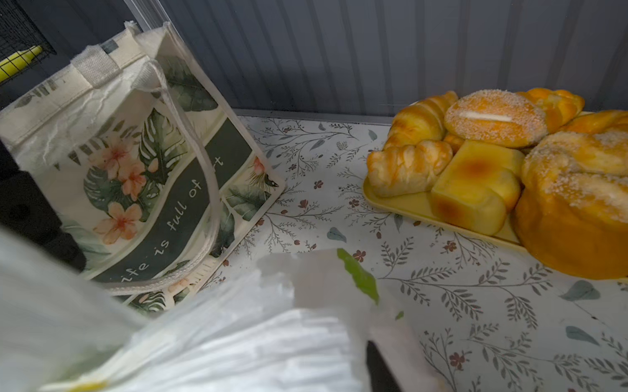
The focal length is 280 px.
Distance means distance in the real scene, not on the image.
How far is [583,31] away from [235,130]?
433 mm

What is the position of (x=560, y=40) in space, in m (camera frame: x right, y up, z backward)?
(0.300, 0.177, -0.330)

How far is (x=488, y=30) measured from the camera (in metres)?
0.359

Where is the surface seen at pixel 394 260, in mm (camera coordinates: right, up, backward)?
(97, -73, -336)

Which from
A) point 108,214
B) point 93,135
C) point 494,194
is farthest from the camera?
point 494,194

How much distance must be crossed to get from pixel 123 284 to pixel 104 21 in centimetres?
51.1

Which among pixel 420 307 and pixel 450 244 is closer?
pixel 420 307

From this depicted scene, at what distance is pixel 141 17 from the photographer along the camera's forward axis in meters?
0.594

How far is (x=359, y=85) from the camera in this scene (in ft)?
1.688

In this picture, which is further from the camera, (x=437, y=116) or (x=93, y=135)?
(x=437, y=116)

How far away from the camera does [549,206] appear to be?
24.2 centimetres

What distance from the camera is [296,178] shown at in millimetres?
478

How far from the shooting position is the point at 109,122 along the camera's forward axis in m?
0.236

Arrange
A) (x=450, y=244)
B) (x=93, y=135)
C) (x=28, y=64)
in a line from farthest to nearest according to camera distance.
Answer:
(x=28, y=64), (x=450, y=244), (x=93, y=135)

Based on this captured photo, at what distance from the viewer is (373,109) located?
538 millimetres

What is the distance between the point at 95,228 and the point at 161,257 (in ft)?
0.278

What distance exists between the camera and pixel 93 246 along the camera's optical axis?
266mm

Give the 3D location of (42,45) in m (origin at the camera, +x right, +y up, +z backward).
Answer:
(-0.364, 0.190, -0.390)

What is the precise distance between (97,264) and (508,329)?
39.6cm

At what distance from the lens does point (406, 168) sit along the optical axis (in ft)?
1.181

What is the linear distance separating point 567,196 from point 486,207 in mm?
67

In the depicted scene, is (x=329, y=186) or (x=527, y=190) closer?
(x=527, y=190)

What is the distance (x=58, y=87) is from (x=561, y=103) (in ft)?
2.051
